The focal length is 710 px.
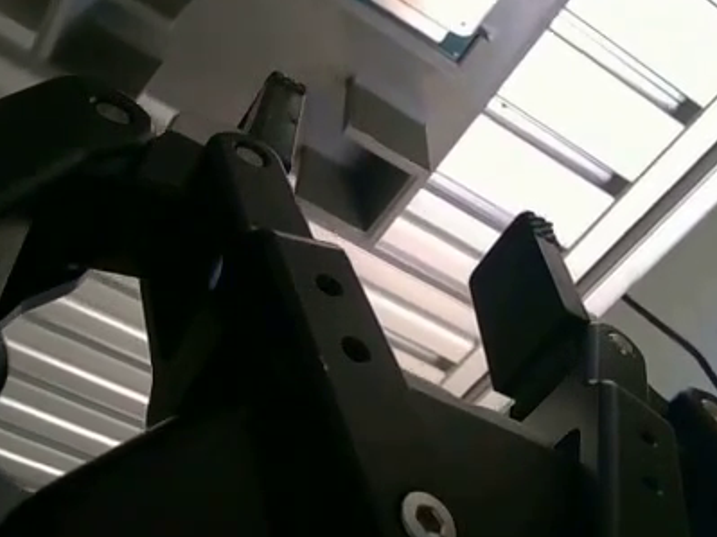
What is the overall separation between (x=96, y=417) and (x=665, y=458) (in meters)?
0.334

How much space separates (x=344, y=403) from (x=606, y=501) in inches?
1.28

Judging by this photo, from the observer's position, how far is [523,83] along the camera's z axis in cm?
26.0

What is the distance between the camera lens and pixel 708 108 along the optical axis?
26.4 cm

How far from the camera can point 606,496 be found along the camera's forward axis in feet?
0.264

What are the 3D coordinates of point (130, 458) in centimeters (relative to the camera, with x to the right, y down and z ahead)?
(-2.1, 1.8, 6.9)

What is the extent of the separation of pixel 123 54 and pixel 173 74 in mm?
19

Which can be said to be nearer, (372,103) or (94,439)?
(372,103)

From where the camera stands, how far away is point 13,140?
3.45 inches

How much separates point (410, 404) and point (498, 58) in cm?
19.7

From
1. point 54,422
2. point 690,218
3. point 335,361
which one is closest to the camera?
point 335,361

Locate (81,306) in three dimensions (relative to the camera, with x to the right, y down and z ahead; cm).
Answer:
(-12.6, 1.7, 32.9)

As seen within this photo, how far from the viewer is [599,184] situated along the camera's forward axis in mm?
287

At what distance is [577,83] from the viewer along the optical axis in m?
0.260

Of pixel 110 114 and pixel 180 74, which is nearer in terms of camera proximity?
pixel 110 114

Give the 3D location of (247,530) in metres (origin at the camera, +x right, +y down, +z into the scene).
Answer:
(-0.010, 0.024, 0.067)

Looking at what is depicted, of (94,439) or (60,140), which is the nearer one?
(60,140)

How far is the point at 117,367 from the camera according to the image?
0.352 metres

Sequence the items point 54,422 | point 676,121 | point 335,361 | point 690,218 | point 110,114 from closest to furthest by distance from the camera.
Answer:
point 335,361 < point 110,114 < point 676,121 < point 690,218 < point 54,422

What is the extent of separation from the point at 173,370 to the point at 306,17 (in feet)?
0.570

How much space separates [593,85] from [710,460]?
18.8 cm

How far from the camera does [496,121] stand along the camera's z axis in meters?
0.272

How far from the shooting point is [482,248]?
30.6 cm
